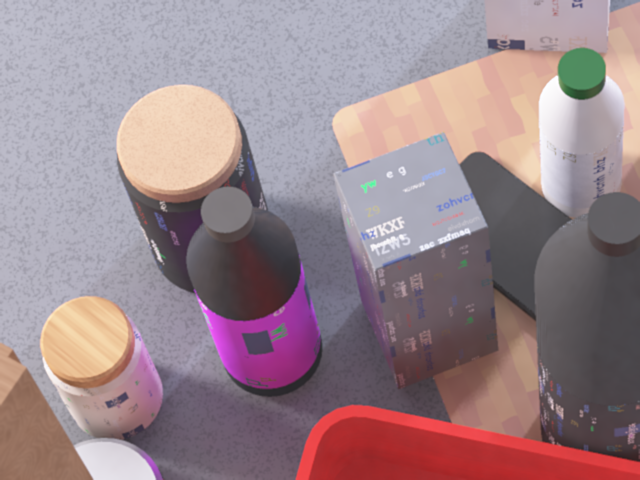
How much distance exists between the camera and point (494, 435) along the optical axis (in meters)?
1.33

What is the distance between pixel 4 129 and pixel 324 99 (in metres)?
0.23

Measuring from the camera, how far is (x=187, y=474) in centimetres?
143.0

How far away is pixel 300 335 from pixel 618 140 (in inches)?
9.46

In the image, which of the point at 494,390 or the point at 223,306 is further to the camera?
the point at 494,390

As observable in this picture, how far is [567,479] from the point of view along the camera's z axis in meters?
1.35

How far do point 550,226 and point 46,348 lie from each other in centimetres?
35.1

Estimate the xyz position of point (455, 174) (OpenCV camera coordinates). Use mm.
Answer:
(80, -39, 1291)

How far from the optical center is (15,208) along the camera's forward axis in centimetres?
152.9

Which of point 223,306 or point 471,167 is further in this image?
point 471,167

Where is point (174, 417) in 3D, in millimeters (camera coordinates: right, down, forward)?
(-97, 118, 1449)

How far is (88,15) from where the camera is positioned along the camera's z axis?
159.2 cm

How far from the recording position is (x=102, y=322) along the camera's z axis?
136.7 centimetres

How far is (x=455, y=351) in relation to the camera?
4.651ft

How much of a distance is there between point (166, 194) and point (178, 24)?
0.864 ft

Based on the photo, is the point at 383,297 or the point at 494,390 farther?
the point at 494,390

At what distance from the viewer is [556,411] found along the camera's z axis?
130.8 cm
